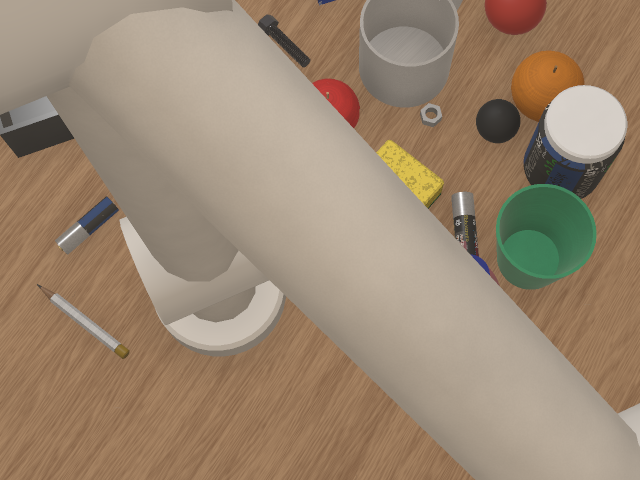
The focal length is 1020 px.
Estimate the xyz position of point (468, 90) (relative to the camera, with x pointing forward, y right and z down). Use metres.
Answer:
(1.020, 0.149, -0.150)

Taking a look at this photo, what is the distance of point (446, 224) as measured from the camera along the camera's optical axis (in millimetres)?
978

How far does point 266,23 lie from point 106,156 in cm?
54.6

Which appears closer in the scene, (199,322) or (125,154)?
(125,154)

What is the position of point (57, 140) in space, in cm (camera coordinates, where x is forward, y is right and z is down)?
(100.5, -25.9, -9.8)

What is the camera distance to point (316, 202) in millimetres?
399

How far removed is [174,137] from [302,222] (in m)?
0.060

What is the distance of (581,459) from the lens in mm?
456

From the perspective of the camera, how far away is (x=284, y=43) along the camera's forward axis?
3.365 ft

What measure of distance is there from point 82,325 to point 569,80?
0.510m

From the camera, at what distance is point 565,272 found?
2.860ft

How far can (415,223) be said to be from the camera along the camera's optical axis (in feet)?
1.387

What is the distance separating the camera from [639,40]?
103.2cm

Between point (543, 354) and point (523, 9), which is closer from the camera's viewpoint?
point (543, 354)

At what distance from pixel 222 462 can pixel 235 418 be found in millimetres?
41

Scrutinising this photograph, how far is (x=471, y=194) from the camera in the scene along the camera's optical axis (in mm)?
968
